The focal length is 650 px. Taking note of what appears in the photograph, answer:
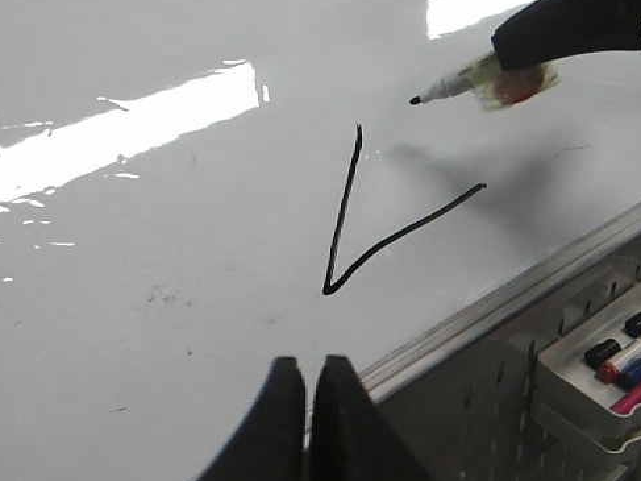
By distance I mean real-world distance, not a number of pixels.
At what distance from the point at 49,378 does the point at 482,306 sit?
24.8 cm

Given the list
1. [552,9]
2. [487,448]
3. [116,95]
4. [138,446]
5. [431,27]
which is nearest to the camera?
[138,446]

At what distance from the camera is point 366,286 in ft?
1.245

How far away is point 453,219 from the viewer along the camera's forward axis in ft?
1.378

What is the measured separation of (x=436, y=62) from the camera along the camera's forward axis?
46.1 centimetres

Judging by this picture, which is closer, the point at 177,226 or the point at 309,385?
the point at 309,385

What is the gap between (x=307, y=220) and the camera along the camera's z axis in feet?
1.246

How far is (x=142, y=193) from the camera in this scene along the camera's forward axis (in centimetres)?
34.8

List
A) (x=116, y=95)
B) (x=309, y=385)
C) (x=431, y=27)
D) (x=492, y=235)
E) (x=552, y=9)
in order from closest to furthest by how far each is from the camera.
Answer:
(x=309, y=385)
(x=552, y=9)
(x=116, y=95)
(x=492, y=235)
(x=431, y=27)

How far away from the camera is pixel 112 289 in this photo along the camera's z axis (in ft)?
1.068

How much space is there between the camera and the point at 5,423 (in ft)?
0.953

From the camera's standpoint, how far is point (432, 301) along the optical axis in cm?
39.2

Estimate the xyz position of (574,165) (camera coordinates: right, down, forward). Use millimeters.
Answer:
(185, -55, 477)

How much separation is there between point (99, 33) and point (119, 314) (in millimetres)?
164

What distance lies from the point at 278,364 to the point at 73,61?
308 mm

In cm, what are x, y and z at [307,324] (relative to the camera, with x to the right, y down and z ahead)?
(-0.7, 4.6, 35.8)

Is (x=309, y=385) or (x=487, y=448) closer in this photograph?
(x=309, y=385)

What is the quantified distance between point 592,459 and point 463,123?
12.34 inches

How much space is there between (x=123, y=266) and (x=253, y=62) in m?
0.155

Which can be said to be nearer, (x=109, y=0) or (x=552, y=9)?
(x=552, y=9)

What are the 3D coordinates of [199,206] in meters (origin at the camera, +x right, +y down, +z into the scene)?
(-0.067, -0.019, 0.358)

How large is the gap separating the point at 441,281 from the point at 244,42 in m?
0.193

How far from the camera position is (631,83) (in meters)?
0.531
